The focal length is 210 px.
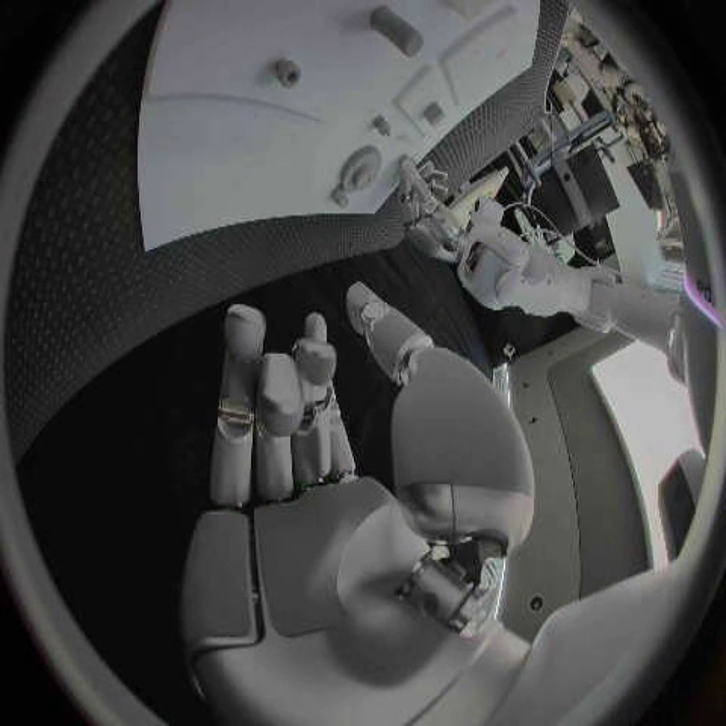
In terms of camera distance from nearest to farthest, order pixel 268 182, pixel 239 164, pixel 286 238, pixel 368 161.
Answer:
1. pixel 239 164
2. pixel 268 182
3. pixel 368 161
4. pixel 286 238

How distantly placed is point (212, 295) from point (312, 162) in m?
0.195

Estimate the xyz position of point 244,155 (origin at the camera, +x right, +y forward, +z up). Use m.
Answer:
(-0.090, 0.114, 0.132)

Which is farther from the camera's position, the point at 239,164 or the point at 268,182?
the point at 268,182

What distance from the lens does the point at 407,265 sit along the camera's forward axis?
62.33 inches

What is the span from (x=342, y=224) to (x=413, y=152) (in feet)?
0.544

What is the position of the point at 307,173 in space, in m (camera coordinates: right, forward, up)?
(-0.054, 0.182, 0.165)

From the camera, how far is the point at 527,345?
103.00 inches

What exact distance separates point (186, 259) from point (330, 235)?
261mm

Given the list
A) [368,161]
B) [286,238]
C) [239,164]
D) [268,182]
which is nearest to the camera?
[239,164]

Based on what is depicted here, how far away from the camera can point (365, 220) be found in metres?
0.393

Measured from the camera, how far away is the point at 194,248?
6.03 inches

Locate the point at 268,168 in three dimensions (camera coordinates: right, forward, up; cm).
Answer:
(-8.1, 14.3, 14.1)

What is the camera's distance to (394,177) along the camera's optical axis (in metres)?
0.298

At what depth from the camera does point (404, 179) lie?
0.267 m

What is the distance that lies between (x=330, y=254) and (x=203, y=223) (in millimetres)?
327

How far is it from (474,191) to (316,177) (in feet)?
4.787

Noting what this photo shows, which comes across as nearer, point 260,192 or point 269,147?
point 269,147

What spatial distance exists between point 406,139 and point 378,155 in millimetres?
50

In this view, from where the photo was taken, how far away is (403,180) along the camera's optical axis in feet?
0.892

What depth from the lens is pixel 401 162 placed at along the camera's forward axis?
0.257 metres

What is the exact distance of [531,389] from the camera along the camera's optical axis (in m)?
2.148

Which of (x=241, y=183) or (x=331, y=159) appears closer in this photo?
(x=241, y=183)
